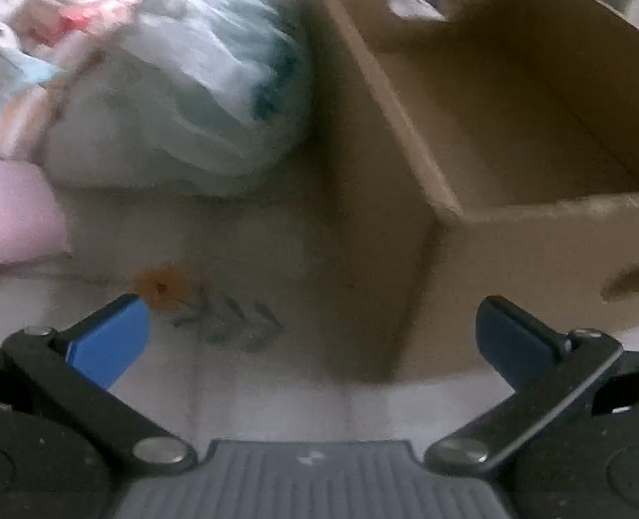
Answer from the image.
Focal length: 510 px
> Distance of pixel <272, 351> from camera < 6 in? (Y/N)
N.
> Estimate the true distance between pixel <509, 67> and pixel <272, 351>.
Just about 16.5 in.
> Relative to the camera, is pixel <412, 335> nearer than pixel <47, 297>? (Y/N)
Y.
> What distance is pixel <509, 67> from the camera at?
It's 19.9 in away.
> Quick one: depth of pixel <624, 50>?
About 14.7 in from the camera.
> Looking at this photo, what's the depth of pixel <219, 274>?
Its depth is about 11.7 in.
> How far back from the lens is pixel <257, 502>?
Its depth is about 2.1 in.
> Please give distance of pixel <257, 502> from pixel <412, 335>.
Looks like 6.7 in.
